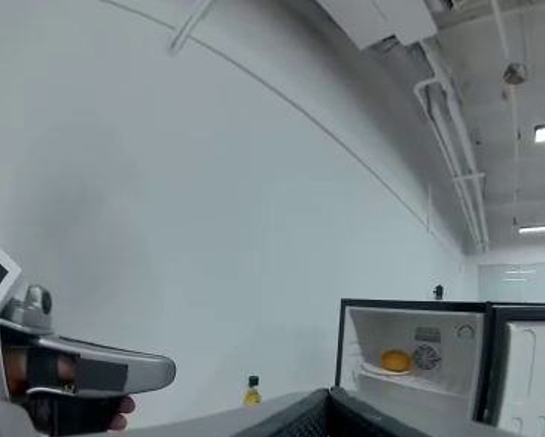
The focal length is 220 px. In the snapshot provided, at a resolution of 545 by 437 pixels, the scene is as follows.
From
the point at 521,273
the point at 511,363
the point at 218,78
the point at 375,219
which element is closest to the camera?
the point at 511,363

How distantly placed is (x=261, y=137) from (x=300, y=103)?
34.1 cm

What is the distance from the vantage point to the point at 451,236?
2.825 meters

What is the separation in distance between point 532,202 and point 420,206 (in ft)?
10.033

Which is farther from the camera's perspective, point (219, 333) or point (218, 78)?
point (218, 78)

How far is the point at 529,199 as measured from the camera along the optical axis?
2.456 meters

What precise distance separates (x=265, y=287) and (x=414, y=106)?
2528 mm

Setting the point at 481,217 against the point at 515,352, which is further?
the point at 481,217

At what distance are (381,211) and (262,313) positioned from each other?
1094 millimetres

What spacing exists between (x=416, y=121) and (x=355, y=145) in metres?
1.704

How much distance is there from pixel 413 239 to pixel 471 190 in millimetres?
1411

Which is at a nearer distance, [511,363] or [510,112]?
[511,363]

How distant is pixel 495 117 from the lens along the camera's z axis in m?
1.898

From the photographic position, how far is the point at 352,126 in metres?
1.350

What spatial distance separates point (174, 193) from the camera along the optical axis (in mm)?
670

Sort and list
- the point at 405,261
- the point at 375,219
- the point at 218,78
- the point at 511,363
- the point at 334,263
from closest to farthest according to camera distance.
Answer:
the point at 511,363, the point at 218,78, the point at 334,263, the point at 375,219, the point at 405,261

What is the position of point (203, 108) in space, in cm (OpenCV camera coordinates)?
(-24.0, -37.2, 77.5)

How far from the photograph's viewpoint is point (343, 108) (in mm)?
1324

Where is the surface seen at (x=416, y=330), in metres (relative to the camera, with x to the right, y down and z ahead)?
(0.438, 0.336, 0.540)

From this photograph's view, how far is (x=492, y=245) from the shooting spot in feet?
10.500

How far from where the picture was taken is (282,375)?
71.9 cm

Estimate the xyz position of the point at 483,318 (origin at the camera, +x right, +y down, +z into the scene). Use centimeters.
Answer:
(39.5, 17.3, 27.7)

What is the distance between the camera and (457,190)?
7.033 ft
